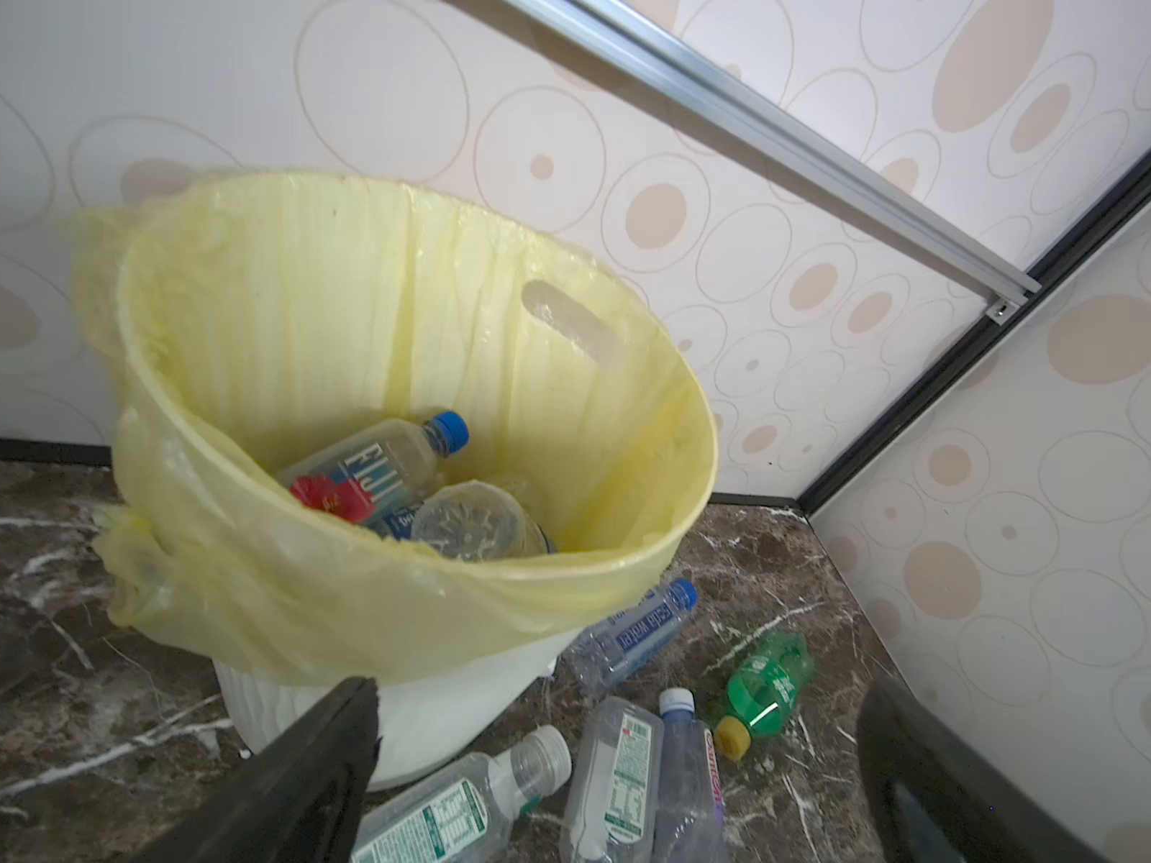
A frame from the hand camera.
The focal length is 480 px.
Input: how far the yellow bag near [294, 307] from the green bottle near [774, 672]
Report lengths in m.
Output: 0.503 m
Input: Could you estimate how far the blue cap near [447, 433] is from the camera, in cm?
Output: About 37.3 cm.
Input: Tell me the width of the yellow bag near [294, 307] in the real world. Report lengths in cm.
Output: I'd put it at 25.1 cm.
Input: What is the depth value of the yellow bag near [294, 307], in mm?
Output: Around 283 mm.
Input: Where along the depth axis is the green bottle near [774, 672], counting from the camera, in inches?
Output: Somewhere near 19.3 in.
